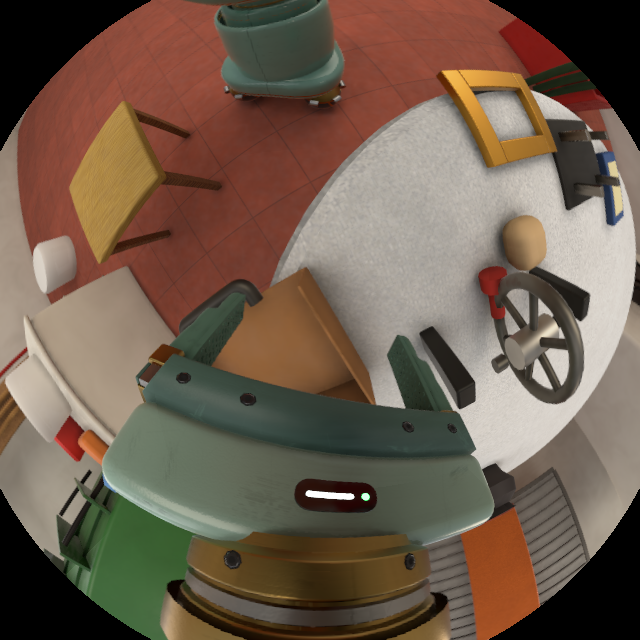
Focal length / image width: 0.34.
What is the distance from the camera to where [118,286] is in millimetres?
857

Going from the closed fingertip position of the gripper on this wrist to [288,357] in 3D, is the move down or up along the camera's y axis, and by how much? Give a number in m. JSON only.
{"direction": "down", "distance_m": 0.039}

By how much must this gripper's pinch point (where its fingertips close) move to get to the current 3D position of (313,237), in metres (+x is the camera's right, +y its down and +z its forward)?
(-0.007, -0.083, 0.043)

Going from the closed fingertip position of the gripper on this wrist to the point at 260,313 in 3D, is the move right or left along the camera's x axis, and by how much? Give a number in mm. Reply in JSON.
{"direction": "left", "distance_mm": 63}

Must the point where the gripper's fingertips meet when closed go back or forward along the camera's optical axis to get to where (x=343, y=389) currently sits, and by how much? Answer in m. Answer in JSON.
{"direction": "forward", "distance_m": 0.103}

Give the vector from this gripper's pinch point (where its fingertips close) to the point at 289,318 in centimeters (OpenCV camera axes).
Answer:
(-3.2, -0.6, 7.2)

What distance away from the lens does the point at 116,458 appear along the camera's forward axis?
0.025 m

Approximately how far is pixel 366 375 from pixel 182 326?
20.0cm

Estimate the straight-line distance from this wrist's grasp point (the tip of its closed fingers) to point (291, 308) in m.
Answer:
0.075

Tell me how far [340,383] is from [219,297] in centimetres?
17.6

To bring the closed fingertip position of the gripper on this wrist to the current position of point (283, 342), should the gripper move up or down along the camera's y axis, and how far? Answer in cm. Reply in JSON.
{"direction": "down", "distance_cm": 2.0}

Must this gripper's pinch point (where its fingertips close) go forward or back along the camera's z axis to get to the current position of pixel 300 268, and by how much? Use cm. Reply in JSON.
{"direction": "forward", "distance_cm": 5.6}

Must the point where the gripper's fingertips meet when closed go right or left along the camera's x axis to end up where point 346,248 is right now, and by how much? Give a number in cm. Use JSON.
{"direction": "right", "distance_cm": 2.5}

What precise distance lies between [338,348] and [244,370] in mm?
147

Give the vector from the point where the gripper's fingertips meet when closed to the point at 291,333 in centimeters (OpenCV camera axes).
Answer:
(-3.1, 1.0, 8.1)

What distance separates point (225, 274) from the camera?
1002 millimetres

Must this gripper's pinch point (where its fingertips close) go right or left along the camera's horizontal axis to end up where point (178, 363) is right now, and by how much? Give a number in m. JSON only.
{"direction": "left", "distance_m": 0.045}

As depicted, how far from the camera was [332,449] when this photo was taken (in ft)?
0.161

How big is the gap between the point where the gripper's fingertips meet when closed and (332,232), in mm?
96

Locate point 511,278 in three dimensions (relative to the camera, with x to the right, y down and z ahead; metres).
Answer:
(0.177, -0.038, 0.144)
